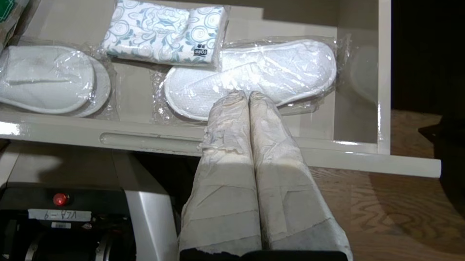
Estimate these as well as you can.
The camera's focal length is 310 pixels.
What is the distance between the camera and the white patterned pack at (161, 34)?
about 49.6 cm
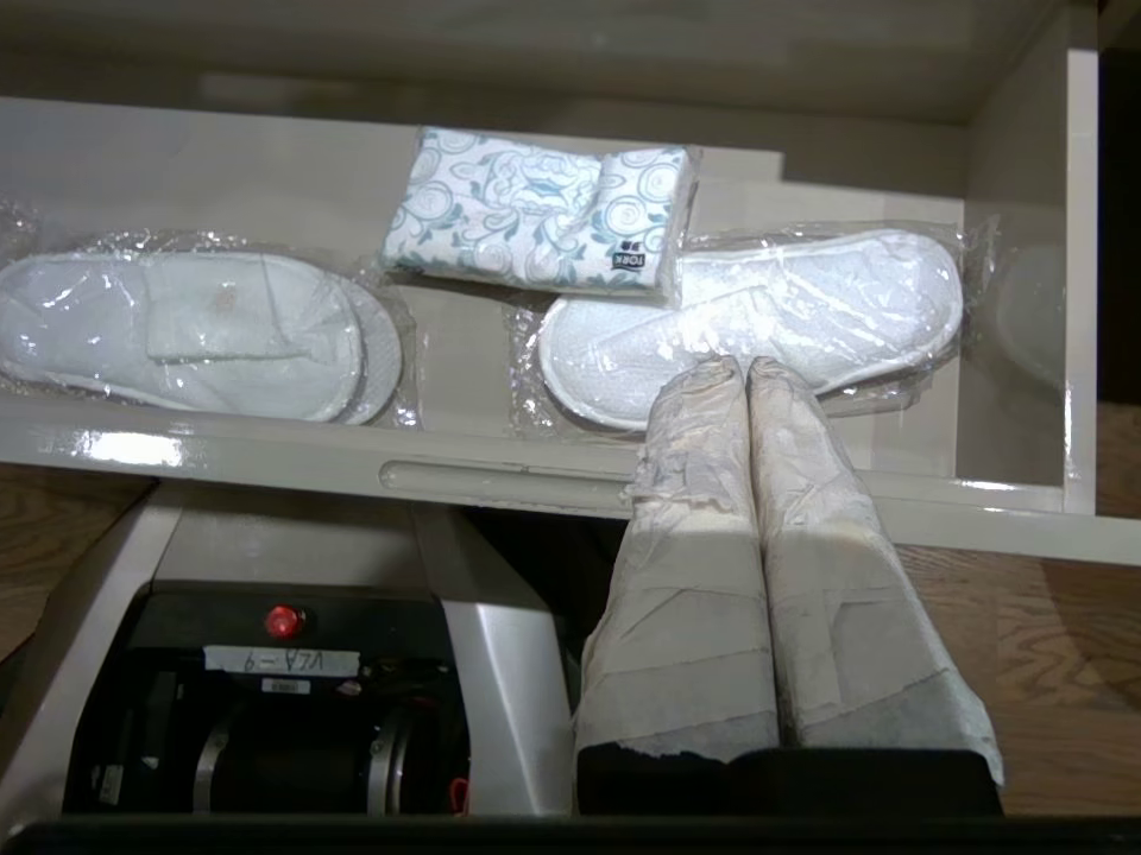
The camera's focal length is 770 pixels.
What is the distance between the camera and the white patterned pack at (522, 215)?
about 49.6 cm
